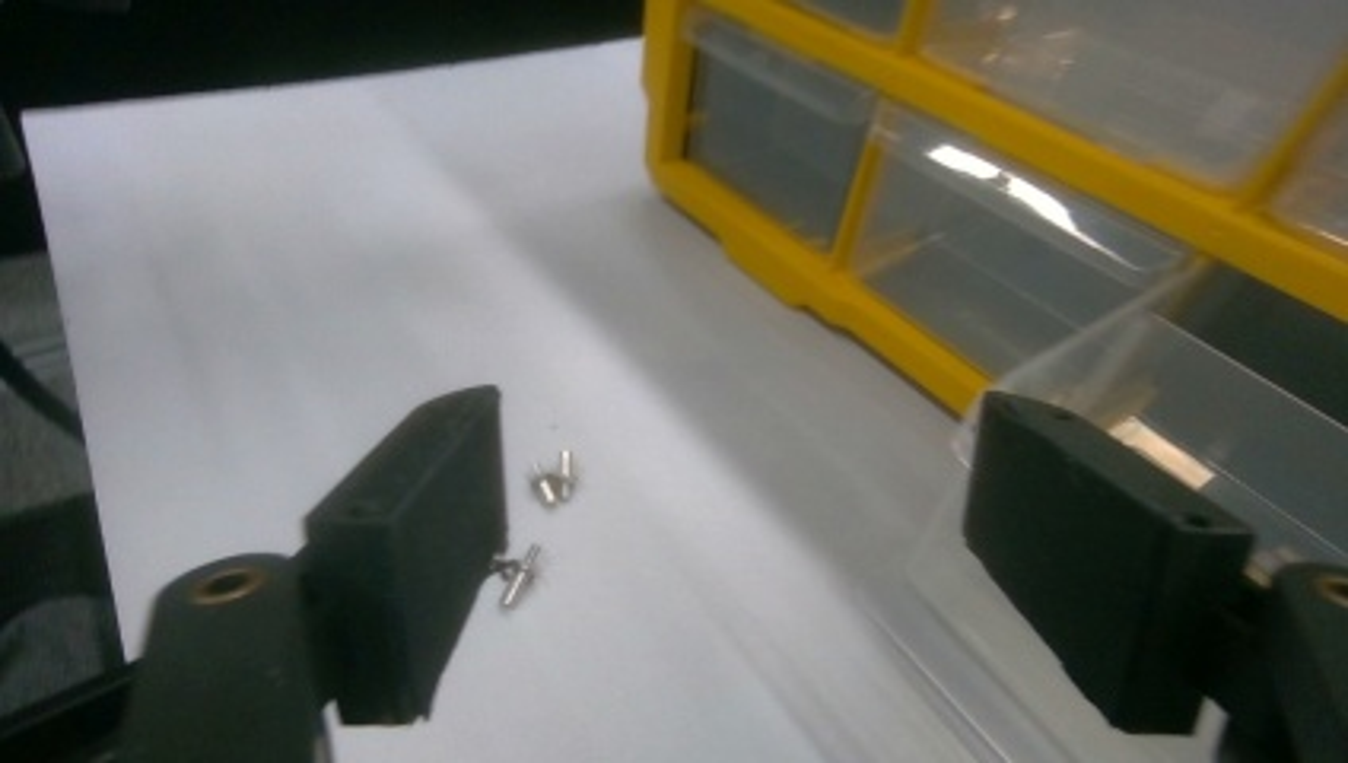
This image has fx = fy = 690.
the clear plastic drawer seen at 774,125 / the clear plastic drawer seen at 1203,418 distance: 212mm.
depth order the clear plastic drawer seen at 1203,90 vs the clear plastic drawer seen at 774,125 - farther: The clear plastic drawer seen at 774,125.
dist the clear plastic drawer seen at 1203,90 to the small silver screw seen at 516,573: 244mm.
